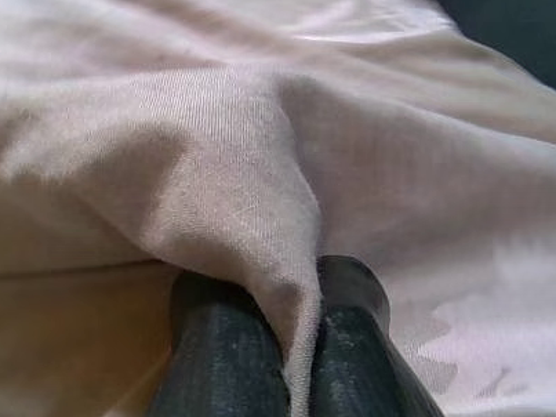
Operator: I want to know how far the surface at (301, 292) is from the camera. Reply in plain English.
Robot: In this image, the depth of the surface at (301, 292) is roughly 64 mm.
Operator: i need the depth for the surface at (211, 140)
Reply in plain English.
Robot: From the lens, the surface at (211, 140) is about 77 mm away.
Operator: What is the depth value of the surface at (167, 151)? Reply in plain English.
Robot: The depth of the surface at (167, 151) is 77 mm.
